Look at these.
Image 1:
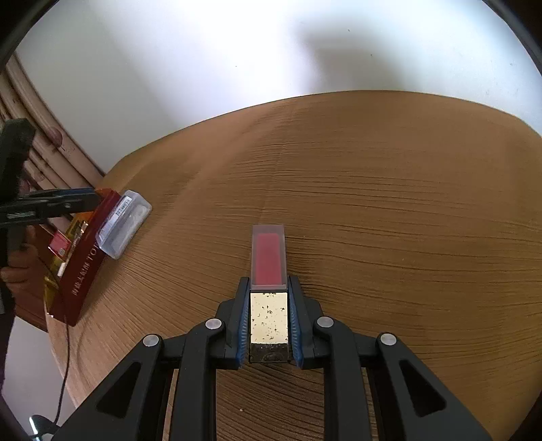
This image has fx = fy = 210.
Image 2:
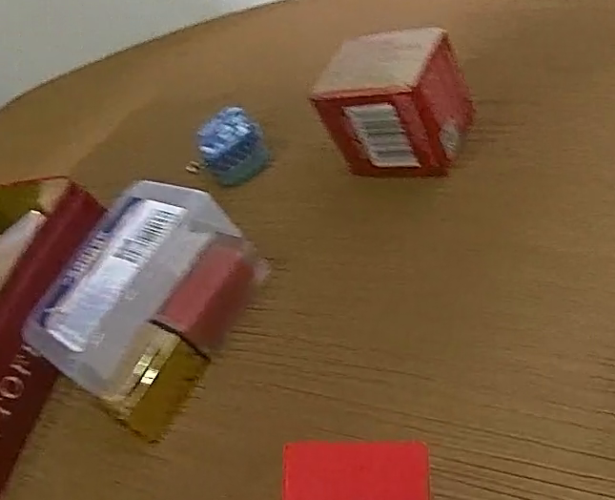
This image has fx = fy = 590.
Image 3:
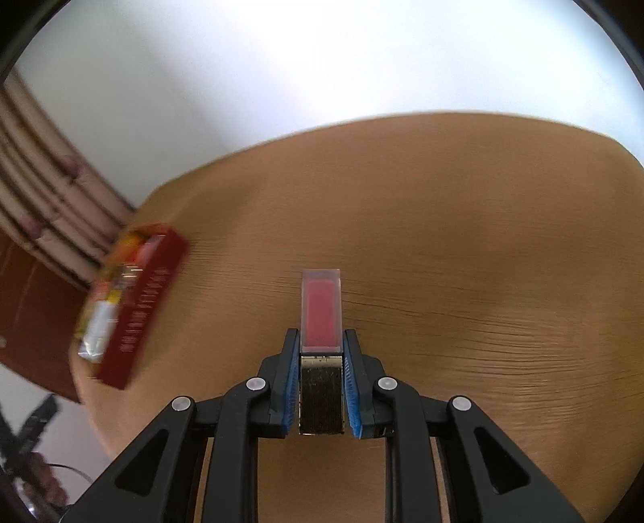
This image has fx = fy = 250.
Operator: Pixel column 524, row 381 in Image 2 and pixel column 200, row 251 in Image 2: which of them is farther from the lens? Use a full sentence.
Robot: Between pixel column 524, row 381 in Image 2 and pixel column 200, row 251 in Image 2, the object deeper in the scene is pixel column 200, row 251 in Image 2.
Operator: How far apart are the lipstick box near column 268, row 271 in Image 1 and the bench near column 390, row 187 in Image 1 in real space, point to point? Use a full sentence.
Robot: As the crow flies, the lipstick box near column 268, row 271 in Image 1 to the bench near column 390, row 187 in Image 1 is 128 millimetres.
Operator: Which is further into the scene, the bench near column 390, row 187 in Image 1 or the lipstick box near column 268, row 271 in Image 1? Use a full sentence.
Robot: Of the bench near column 390, row 187 in Image 1 and the lipstick box near column 268, row 271 in Image 1, the more distant from the viewpoint is the bench.
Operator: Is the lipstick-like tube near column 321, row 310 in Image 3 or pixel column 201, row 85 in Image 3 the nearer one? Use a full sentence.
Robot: For the lipstick-like tube near column 321, row 310 in Image 3 versus pixel column 201, row 85 in Image 3, closer to the camera is the lipstick-like tube near column 321, row 310 in Image 3.
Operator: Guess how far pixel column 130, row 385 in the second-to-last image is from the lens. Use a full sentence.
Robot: Seen from the camera, pixel column 130, row 385 in the second-to-last image lies at a depth of 209 millimetres.
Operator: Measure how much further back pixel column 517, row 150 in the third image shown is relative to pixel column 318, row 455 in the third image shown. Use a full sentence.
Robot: With pixel column 318, row 455 in the third image shown set to zero depth, pixel column 517, row 150 in the third image shown sits at 67 millimetres.
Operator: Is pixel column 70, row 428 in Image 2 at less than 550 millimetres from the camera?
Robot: Yes.
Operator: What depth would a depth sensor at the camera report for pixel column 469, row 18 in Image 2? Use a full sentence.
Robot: From where the picture was taken, pixel column 469, row 18 in Image 2 is about 314 millimetres away.
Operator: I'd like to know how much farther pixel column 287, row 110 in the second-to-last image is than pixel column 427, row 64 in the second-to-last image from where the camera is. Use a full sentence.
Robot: Measured from the camera, pixel column 287, row 110 in the second-to-last image sits behind pixel column 427, row 64 in the second-to-last image by 101 millimetres.
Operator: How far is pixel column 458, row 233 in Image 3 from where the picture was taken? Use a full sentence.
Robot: The range from the camera to pixel column 458, row 233 in Image 3 is 179 millimetres.
